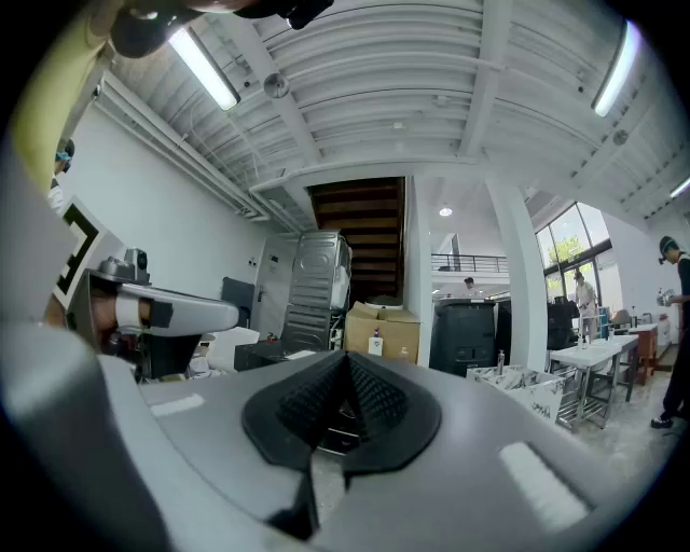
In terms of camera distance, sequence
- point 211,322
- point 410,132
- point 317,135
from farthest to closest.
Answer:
point 317,135
point 410,132
point 211,322

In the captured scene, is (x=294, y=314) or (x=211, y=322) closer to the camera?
(x=211, y=322)

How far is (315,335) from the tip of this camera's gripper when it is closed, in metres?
1.52

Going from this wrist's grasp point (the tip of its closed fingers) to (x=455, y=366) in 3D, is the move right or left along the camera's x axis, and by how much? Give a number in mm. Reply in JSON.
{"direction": "right", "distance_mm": 934}

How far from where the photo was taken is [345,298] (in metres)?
1.80

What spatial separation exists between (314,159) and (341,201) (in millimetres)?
751

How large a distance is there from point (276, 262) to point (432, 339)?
3.30 meters

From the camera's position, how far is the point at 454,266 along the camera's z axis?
6183 mm

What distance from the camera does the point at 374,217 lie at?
2326mm

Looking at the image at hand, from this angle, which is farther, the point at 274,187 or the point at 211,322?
the point at 274,187

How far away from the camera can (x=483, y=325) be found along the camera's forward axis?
1186mm

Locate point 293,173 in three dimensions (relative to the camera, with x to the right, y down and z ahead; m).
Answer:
(-0.648, -1.204, 1.736)

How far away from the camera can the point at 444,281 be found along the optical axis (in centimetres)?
569.8

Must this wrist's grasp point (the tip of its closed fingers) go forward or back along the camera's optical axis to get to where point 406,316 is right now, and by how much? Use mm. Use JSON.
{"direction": "forward", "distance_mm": 1184}

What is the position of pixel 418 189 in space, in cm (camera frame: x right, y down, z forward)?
(76.0, -89.9, 156.0)

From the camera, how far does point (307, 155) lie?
1.59 meters

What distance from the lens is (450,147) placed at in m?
1.35

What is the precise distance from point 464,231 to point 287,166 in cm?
732.6

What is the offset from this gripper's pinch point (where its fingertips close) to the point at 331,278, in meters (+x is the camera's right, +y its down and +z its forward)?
(-0.152, 0.002, 1.486)

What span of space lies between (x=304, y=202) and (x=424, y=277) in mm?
1954

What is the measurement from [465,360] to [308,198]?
263.0 cm

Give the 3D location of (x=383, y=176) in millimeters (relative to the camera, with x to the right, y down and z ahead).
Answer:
(406, -1109, 1691)

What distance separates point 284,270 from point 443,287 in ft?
17.60

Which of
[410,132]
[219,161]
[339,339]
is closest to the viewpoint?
[339,339]

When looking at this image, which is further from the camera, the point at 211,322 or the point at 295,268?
the point at 295,268

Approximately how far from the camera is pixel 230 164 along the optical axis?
5.902 feet

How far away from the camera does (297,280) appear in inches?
66.12
